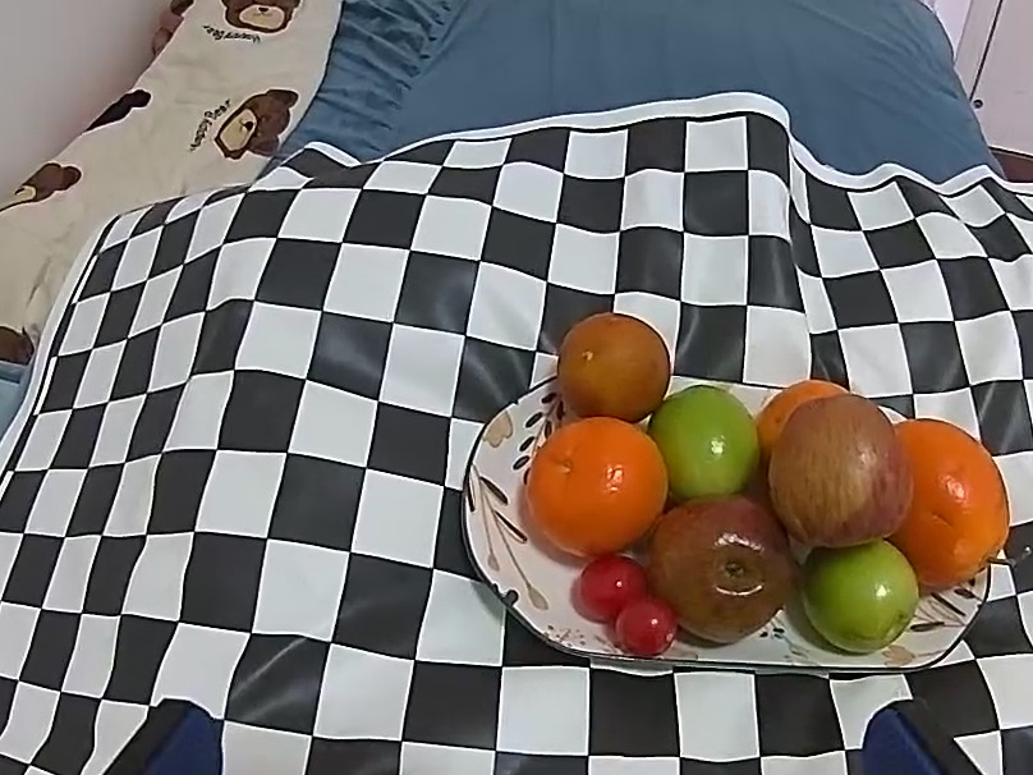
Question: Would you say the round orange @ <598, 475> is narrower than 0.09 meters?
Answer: yes

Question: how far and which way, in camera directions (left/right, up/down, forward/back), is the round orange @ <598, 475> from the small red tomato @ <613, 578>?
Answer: left: 0.006 meters, then up: 0.047 meters, then forward: 0.004 meters

